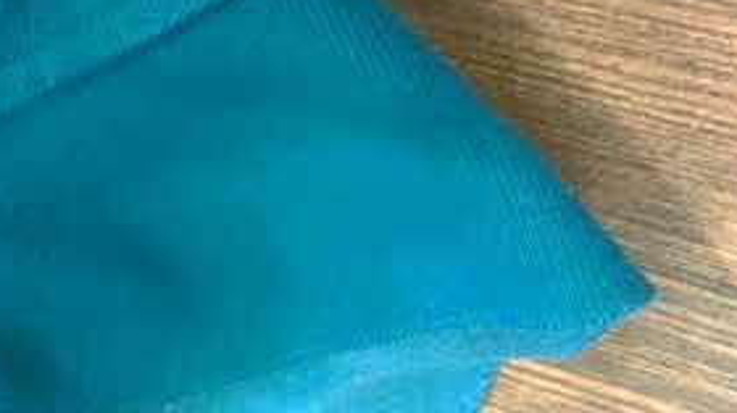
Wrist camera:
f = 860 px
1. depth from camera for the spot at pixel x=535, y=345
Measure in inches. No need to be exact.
6 in, roughly.
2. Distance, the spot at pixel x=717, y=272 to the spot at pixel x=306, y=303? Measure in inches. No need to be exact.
Around 3 in, point to point.
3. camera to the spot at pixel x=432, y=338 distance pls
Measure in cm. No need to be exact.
It's roughly 16 cm from the lens.
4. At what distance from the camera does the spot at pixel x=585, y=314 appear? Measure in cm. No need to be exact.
15 cm from the camera.
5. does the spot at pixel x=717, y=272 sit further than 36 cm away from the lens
No.
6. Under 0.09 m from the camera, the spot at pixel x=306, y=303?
No.
